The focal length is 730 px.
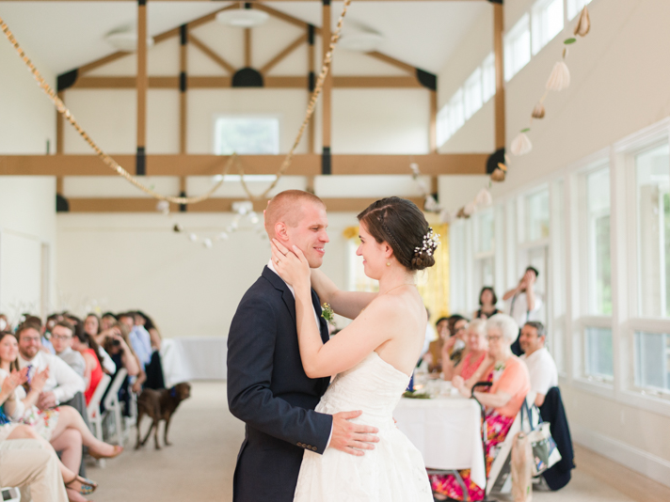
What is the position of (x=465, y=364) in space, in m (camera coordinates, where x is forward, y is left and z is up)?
(5.42, -0.96, -0.84)

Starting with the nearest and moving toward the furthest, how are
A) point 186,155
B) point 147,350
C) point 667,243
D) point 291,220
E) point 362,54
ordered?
point 291,220 → point 667,243 → point 147,350 → point 186,155 → point 362,54

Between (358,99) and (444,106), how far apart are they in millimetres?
1798

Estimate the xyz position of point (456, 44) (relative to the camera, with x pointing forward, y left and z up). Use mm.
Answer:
(11702, -1947, 3300)

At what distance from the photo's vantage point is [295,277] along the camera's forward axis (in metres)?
1.80

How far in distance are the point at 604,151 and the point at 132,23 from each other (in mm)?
8868

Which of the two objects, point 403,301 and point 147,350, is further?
point 147,350

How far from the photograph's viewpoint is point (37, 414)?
464cm

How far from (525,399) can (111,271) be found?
11137 mm

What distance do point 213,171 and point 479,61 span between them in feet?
13.5

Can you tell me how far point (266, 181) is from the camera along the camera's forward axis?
14.3m

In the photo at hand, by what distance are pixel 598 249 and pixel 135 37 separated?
24.2 feet

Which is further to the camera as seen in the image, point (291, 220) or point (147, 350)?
point (147, 350)

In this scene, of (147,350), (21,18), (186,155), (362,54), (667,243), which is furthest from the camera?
(362,54)

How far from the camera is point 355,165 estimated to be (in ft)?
29.6

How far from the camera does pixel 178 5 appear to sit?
12908mm

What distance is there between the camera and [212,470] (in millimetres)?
5638

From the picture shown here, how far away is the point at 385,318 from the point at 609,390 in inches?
190

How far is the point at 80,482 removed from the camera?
4.68 metres

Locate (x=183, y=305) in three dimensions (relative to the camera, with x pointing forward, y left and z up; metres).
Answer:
(14.03, 2.88, -1.05)

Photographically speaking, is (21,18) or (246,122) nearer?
(21,18)

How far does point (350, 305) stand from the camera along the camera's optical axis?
7.29ft

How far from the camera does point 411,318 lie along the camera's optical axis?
1883 mm
